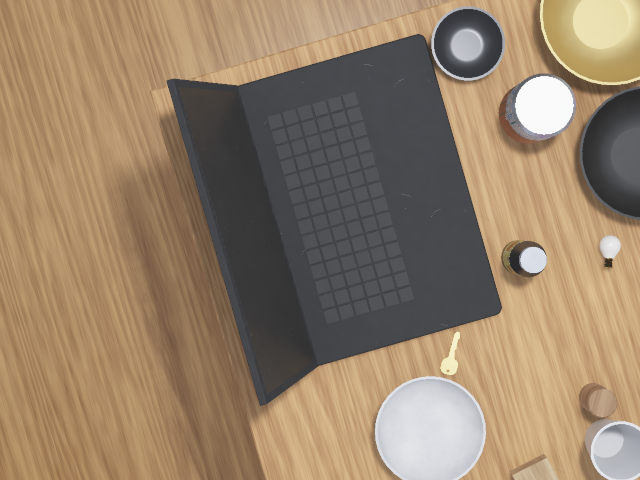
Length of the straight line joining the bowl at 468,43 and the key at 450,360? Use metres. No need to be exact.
Measured point to point, the bowl at 468,43 and the key at 450,360 are 0.4 m apart.
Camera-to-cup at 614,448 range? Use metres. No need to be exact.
Measured from the camera, the cup at 614,448 is 1.5 m away.
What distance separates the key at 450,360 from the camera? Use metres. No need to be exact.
From the viewpoint of this photo, the key at 450,360 is 1.5 m away.
